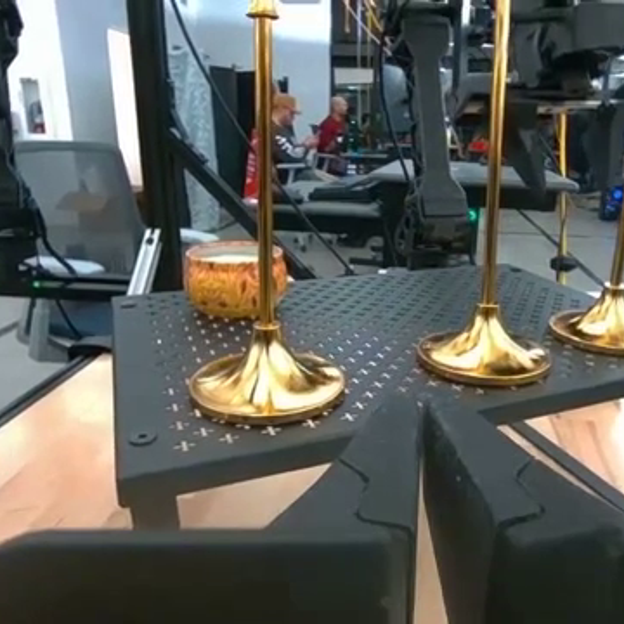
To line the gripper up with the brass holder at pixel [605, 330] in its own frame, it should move 0.121 m right and 0.060 m down.
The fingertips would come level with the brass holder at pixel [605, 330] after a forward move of 0.193 m.
